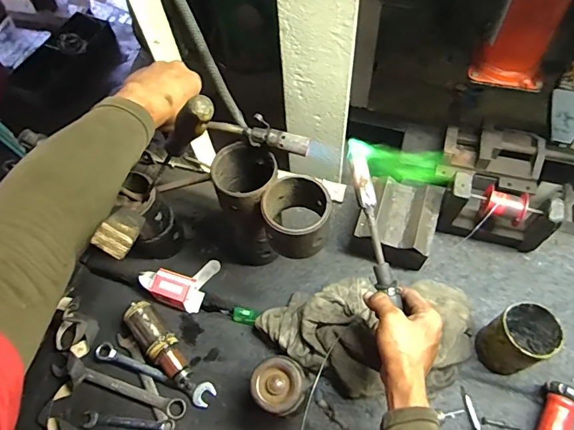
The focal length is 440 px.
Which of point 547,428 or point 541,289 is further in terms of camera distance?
point 541,289

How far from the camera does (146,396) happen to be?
2.184 ft

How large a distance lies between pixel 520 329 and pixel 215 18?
6.570 ft

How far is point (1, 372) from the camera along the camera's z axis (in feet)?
0.799

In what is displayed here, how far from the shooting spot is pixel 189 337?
2.371 feet

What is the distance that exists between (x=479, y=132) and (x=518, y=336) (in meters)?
0.534

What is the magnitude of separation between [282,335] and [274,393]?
109 mm

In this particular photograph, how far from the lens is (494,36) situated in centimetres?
75.1

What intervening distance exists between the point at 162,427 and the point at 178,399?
0.140 feet

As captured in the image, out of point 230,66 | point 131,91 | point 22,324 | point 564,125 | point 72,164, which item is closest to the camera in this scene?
point 22,324

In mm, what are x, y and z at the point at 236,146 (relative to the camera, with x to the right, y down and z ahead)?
(-70, -95, 603)

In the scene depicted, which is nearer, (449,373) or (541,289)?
(449,373)

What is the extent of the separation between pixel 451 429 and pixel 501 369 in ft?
0.368

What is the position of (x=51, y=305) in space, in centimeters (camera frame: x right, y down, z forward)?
(-15.7, 6.0, 29.2)

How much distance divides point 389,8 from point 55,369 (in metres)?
2.384

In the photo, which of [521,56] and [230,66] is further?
[230,66]

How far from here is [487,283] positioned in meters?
0.731

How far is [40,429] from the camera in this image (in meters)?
0.664

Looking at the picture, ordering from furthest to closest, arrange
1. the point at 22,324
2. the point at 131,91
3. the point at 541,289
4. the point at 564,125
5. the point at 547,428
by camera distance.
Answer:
the point at 564,125
the point at 541,289
the point at 547,428
the point at 131,91
the point at 22,324

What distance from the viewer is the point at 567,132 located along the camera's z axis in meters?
1.427

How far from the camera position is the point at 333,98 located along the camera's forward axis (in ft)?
2.720

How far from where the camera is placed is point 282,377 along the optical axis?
57.8 cm

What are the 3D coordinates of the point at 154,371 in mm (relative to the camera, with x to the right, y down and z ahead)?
(-210, 248, 690)
